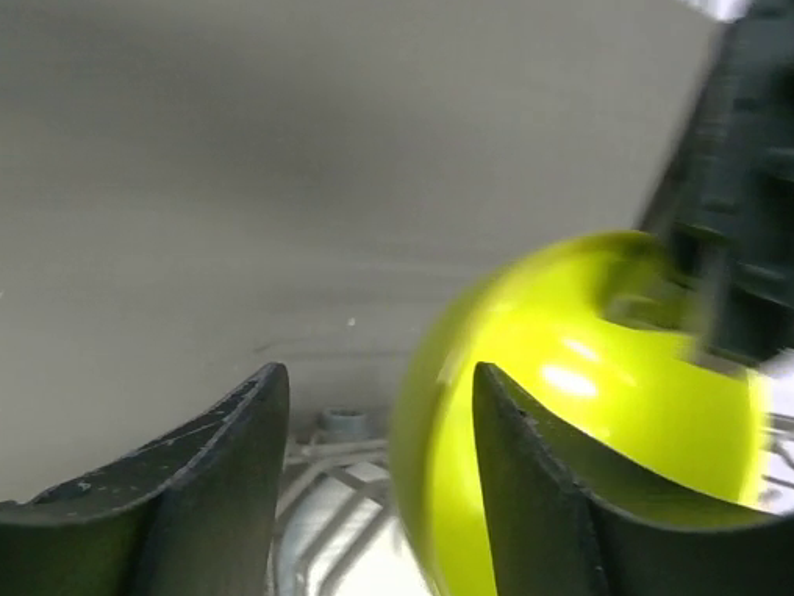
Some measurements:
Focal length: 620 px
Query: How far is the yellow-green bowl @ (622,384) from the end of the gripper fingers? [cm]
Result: 8.9
